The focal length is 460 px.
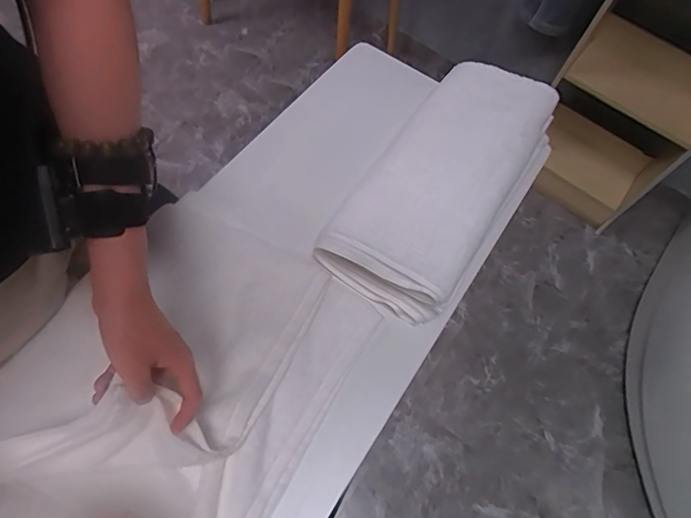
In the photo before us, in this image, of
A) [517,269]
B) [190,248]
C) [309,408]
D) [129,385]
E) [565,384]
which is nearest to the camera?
[129,385]

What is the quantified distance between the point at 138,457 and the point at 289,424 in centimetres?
16.2

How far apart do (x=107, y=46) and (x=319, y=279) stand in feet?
1.153

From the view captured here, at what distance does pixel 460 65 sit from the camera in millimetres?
756

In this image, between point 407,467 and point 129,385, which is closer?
point 129,385

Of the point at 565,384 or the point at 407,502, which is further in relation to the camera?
the point at 565,384

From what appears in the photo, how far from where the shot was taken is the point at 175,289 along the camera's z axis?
572 millimetres

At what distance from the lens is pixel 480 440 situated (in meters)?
1.263

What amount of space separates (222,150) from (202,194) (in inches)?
40.69

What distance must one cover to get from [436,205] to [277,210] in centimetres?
21.7

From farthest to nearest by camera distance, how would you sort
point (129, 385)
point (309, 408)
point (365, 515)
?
point (365, 515)
point (309, 408)
point (129, 385)

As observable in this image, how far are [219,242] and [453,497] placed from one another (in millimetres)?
985

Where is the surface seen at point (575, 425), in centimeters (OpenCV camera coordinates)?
(65.2, 47.2, 130.5)

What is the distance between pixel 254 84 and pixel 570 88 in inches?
44.59

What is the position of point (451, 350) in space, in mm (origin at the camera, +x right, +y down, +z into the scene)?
(314, 270, 1361)

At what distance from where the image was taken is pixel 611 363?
4.548 ft

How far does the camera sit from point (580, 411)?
131.8 centimetres

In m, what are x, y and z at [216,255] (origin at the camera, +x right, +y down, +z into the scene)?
(-0.170, -0.004, 0.604)

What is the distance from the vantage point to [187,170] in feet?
5.152

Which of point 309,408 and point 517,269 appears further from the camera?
point 517,269

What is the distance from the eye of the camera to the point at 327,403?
1.823 ft

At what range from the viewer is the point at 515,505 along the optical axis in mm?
1210

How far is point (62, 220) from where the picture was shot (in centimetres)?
36.6
